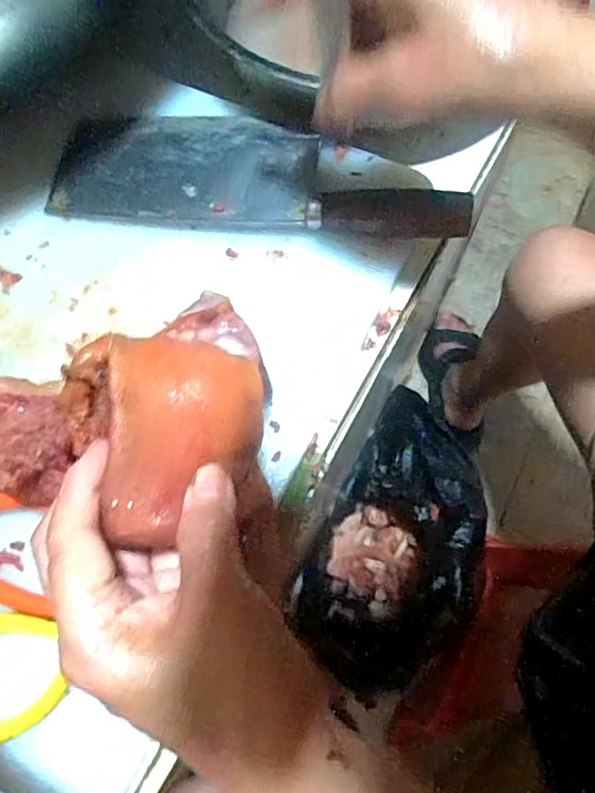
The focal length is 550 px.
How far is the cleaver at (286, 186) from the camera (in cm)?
36.9
